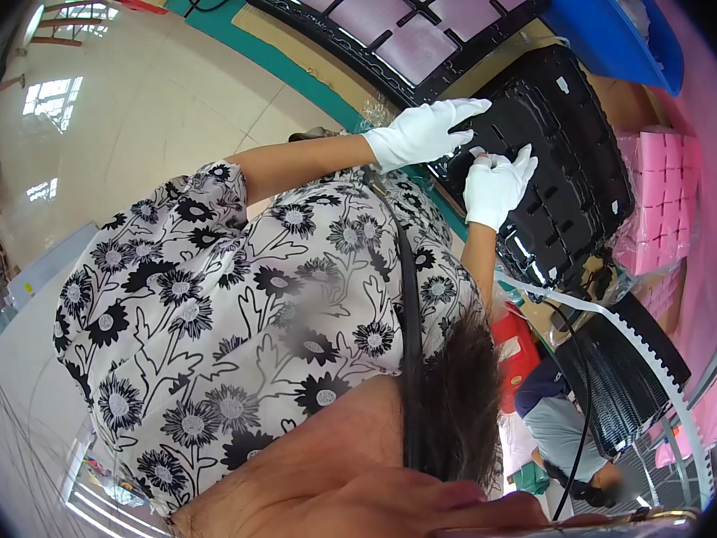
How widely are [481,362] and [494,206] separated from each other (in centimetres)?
21.8

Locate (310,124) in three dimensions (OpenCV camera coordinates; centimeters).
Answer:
(-21.9, -66.4, 112.6)

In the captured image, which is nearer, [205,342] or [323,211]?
[205,342]

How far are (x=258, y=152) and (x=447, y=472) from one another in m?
0.332

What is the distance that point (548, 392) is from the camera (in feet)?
3.428

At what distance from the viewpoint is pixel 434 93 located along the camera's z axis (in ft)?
0.973

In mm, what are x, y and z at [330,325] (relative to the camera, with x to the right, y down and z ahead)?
(-15, 30, 144)

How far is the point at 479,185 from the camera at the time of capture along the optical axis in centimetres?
30.9

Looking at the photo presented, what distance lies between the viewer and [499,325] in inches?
60.89

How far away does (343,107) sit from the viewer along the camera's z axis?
0.402 m

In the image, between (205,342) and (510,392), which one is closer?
(205,342)

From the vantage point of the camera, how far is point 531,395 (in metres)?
1.097

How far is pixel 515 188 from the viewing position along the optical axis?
30.9cm

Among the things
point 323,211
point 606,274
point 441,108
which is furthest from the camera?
point 606,274

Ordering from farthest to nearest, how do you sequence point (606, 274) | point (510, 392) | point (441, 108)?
point (510, 392)
point (606, 274)
point (441, 108)

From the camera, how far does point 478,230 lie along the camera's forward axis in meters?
0.326

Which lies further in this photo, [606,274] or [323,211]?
[606,274]

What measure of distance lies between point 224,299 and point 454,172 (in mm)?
373

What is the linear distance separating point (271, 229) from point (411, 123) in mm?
234

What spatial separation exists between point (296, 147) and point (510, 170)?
0.266 m

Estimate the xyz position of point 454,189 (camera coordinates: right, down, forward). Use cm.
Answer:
(14.5, -12.0, 38.6)

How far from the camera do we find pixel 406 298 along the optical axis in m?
0.190

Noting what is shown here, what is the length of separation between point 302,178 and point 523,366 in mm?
1585
